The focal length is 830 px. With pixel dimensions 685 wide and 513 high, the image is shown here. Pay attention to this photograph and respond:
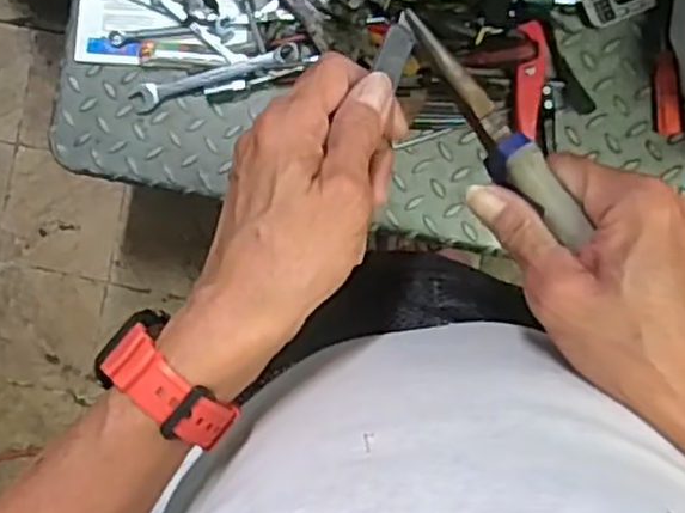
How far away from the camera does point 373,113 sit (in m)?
0.358

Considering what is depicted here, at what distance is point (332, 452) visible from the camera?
1.054ft

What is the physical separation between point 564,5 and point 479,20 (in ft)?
0.313

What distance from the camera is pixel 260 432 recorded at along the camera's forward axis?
36.7 centimetres

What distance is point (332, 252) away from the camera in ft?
1.075

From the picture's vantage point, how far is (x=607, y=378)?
1.142 ft

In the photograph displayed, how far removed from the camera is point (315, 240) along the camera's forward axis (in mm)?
326

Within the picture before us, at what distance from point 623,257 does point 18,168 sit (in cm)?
127.8

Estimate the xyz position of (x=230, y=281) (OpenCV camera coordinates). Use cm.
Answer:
(-4.6, 1.0, 32.7)

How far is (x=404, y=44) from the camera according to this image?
1.188 ft

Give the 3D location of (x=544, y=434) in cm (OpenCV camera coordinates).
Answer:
(7.1, 6.4, 31.2)

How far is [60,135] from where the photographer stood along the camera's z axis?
95.9cm

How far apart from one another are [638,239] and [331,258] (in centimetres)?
11.8

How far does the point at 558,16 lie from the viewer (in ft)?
3.095

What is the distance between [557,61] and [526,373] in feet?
2.211

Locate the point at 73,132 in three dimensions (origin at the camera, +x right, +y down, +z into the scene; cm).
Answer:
(-32.6, -15.1, 96.0)

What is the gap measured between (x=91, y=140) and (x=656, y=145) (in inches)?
25.63

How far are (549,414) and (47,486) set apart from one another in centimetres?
19.5
